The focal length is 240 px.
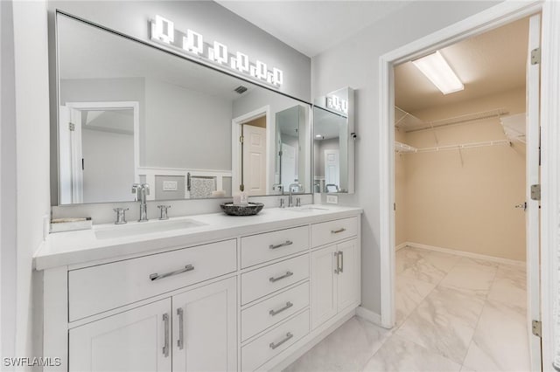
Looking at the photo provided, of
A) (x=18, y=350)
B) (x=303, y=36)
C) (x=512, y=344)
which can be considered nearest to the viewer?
(x=18, y=350)

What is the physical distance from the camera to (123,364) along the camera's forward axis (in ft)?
2.89

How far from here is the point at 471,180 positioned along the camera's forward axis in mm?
3533

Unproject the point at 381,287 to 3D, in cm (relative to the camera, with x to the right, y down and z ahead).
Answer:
(81, 82, 190)

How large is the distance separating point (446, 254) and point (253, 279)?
3721 millimetres

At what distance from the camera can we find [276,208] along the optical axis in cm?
214

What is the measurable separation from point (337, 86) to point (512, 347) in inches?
94.0

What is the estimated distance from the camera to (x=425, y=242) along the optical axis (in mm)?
3973

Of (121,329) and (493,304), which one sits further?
(493,304)

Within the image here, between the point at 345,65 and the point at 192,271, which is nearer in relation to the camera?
the point at 192,271

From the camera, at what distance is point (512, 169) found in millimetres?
3184

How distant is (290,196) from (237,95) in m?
1.00

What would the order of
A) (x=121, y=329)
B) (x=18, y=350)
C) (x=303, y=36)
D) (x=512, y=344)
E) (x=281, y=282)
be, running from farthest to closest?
(x=303, y=36) > (x=512, y=344) > (x=281, y=282) > (x=121, y=329) > (x=18, y=350)

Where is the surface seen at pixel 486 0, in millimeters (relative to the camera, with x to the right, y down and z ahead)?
(1248, -1122, 1421)

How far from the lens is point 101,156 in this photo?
1347mm

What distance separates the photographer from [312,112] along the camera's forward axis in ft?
8.09

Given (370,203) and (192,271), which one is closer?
(192,271)

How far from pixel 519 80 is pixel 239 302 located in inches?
160

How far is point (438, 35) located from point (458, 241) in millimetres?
3248

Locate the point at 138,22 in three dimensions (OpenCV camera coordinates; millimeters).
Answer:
(-867, -1007, 1445)

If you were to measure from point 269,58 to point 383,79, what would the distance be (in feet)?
3.30

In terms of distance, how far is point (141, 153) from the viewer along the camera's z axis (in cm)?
147

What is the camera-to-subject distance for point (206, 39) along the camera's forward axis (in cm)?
174
